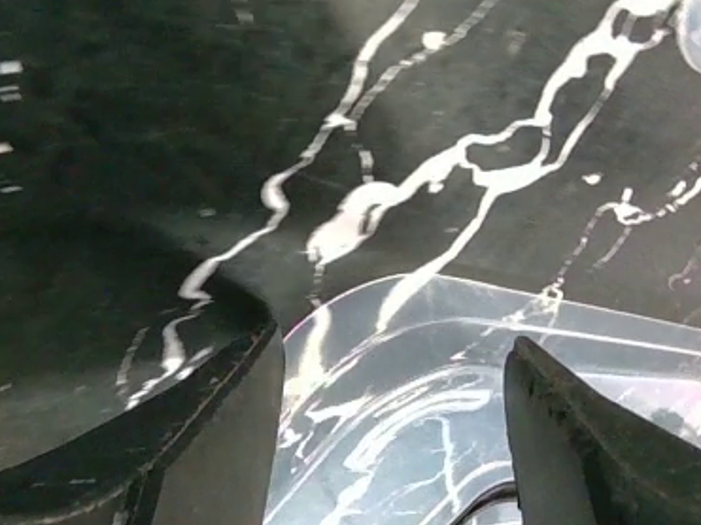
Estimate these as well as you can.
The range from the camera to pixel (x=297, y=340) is 0.158 m.
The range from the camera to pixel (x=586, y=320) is 0.204 m.
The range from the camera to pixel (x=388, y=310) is 0.163 m.
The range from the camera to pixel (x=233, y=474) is 0.109 m.
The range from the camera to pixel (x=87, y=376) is 0.140 m.
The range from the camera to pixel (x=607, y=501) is 0.073 m.
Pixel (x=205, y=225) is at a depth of 0.125 m.
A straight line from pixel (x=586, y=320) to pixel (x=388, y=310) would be 0.072 m long.
